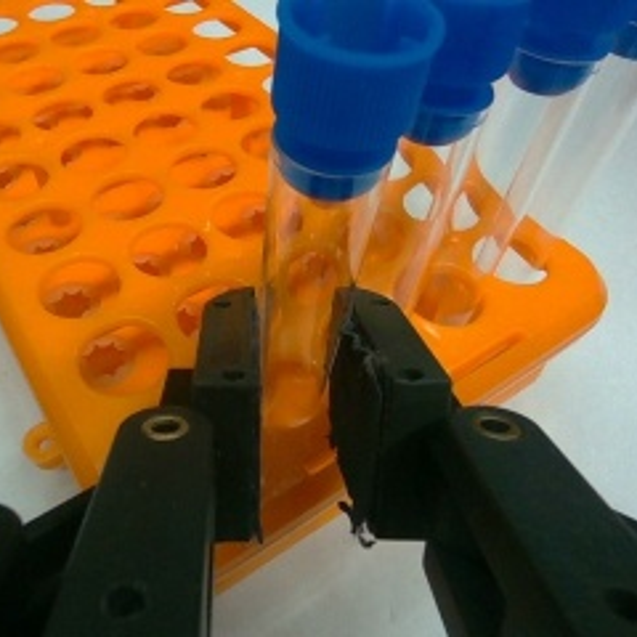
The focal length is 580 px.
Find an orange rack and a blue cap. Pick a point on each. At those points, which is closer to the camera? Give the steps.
Orange rack: at (86, 112), depth ≈ 17.8 cm
Blue cap: at (356, 46), depth ≈ 4.8 cm
Depths: 4.8 < 17.8
Answer: blue cap
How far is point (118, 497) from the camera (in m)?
0.06
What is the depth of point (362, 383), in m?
0.08
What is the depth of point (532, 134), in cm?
9.3
